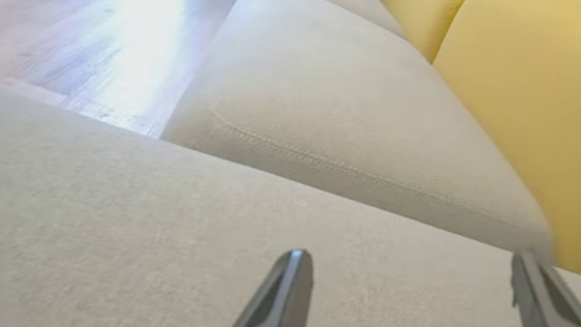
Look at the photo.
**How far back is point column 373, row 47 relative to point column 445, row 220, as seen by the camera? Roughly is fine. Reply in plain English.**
21 in behind.

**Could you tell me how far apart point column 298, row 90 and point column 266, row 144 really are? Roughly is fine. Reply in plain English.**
Around 5 in, point to point.

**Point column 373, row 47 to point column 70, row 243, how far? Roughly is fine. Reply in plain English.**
Roughly 39 in.

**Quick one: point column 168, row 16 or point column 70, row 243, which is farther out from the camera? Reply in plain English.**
Point column 168, row 16 sits farther back.

